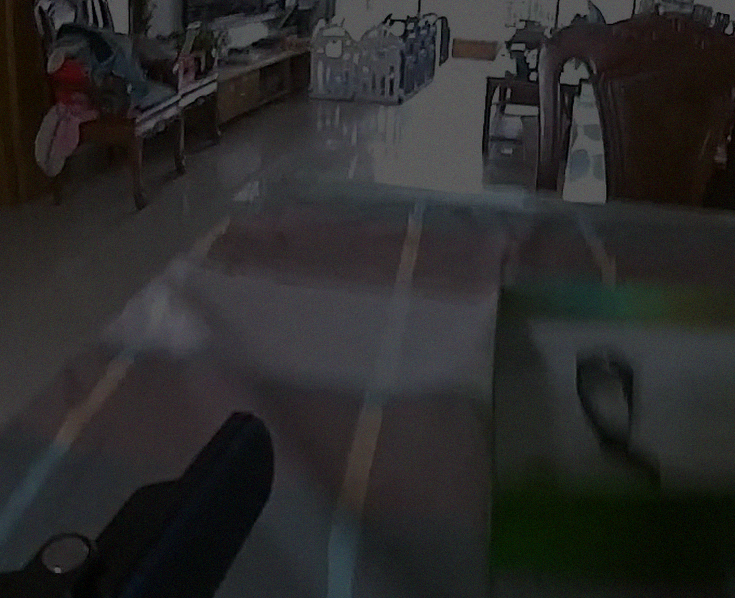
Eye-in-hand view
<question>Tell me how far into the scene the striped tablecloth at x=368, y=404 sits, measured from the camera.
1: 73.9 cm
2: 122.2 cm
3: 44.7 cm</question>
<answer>3: 44.7 cm</answer>
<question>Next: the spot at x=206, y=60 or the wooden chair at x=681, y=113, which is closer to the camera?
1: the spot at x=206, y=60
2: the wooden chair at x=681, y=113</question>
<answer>2: the wooden chair at x=681, y=113</answer>
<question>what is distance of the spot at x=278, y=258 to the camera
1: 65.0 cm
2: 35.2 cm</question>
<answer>1: 65.0 cm</answer>
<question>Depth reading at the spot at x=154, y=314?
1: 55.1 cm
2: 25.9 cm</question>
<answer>1: 55.1 cm</answer>
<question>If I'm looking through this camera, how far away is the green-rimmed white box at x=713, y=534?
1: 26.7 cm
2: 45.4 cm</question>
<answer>1: 26.7 cm</answer>
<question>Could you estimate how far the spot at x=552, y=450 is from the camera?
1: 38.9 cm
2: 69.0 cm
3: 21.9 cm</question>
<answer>1: 38.9 cm</answer>
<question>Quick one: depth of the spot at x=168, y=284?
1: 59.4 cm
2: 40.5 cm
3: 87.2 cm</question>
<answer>1: 59.4 cm</answer>
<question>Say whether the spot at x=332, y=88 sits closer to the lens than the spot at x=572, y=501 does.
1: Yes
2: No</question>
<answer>2: No</answer>
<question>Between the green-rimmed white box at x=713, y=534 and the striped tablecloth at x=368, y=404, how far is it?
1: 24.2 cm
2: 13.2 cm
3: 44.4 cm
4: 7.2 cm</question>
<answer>1: 24.2 cm</answer>
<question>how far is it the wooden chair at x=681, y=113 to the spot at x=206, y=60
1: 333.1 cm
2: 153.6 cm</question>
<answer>1: 333.1 cm</answer>
